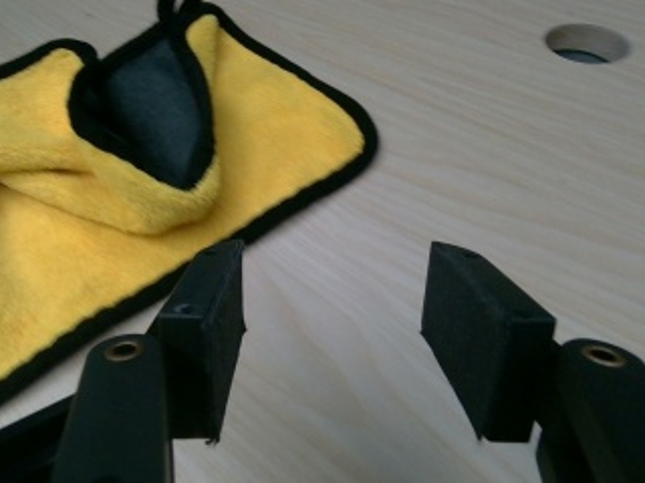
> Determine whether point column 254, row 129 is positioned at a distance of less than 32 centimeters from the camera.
Yes.
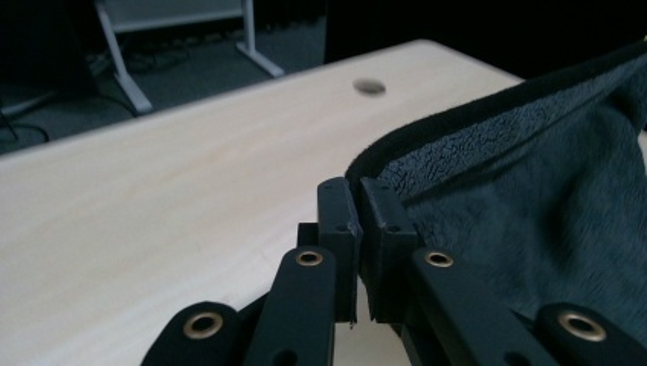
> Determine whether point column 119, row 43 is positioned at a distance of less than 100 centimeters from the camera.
No.
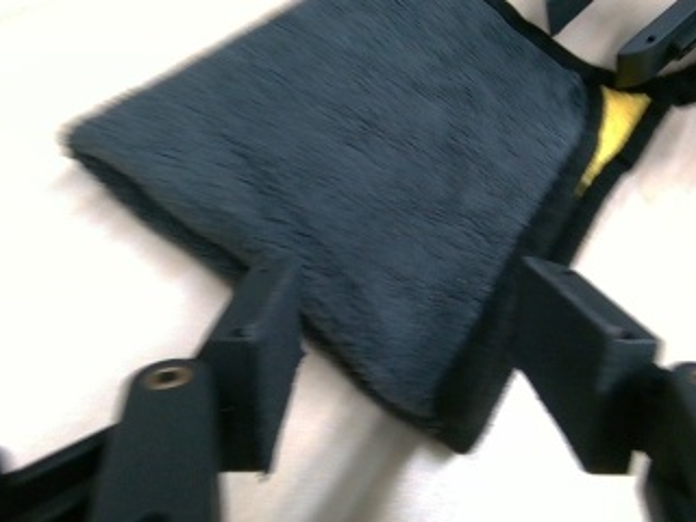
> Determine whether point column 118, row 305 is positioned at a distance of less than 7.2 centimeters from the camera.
No.
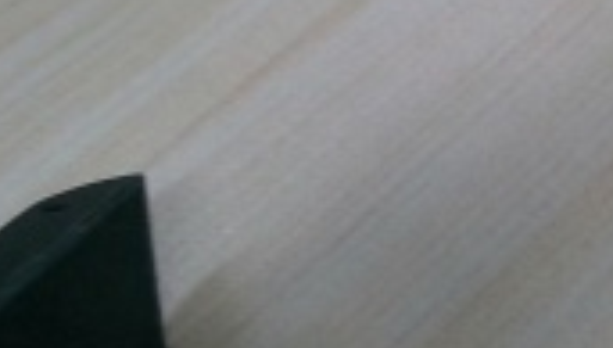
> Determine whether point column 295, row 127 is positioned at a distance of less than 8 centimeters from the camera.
No.
